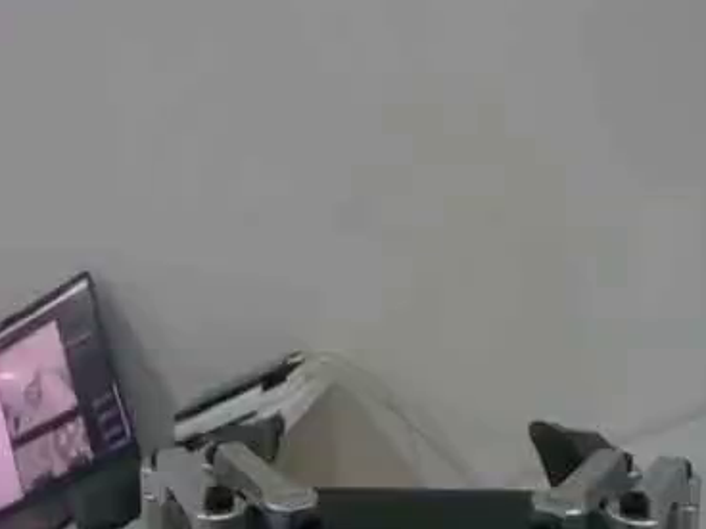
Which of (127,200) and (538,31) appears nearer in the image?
(538,31)

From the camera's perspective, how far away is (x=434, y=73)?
665 mm

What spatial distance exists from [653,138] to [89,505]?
599 millimetres

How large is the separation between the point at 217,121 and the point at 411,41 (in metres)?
0.25

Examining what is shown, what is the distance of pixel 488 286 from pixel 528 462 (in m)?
0.20

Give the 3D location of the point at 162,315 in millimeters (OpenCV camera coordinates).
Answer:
(-242, 65, 815)

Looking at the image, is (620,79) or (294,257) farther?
(294,257)

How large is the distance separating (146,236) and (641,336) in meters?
0.59

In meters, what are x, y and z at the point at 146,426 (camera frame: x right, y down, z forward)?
(-0.267, 0.211, 0.830)

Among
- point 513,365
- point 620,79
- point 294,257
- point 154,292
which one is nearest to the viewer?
point 620,79

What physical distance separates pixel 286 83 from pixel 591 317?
1.376ft

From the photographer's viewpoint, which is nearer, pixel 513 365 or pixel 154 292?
pixel 513 365

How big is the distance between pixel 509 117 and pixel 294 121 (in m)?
0.24

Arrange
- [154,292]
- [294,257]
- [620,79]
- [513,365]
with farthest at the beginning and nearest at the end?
[154,292] > [294,257] > [513,365] > [620,79]

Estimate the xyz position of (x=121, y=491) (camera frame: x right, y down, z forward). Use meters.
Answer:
(-0.185, 0.182, 0.511)

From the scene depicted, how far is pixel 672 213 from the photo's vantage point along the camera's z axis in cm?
60.1

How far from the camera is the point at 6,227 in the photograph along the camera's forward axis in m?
0.89

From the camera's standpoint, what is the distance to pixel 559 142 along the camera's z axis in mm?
630

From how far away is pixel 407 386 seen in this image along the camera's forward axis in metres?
0.71

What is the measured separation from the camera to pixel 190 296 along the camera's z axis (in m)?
0.80

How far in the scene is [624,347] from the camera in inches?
24.69

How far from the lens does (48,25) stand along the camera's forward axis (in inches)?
32.70

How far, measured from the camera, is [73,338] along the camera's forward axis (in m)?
0.83
